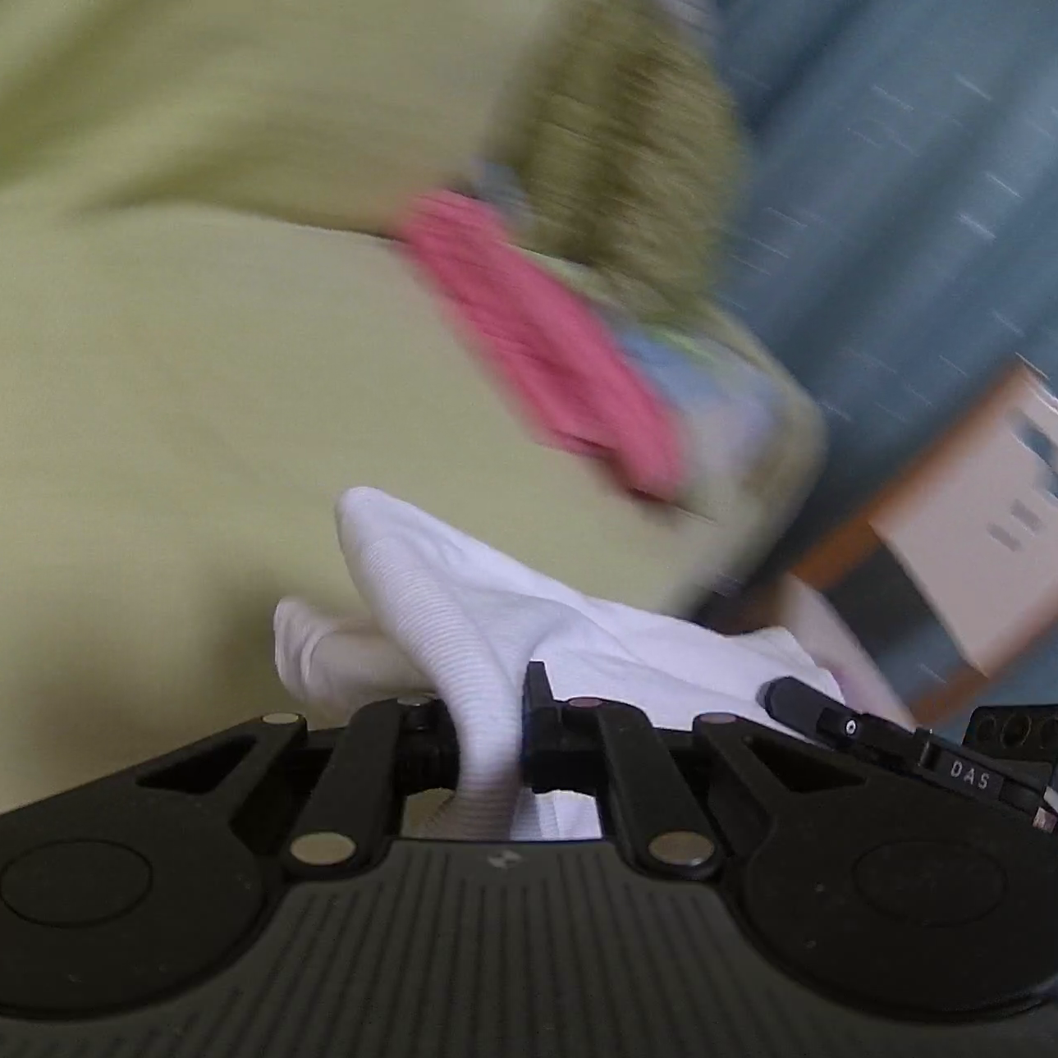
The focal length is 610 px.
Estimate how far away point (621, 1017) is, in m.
0.04
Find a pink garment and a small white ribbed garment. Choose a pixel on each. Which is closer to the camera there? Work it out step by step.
Pink garment: at (577, 387), depth ≈ 59.5 cm
Small white ribbed garment: at (458, 620), depth ≈ 12.7 cm
Comparison: 12.7 < 59.5
Closer: small white ribbed garment
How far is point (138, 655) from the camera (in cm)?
24.7
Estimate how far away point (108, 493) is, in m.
0.28
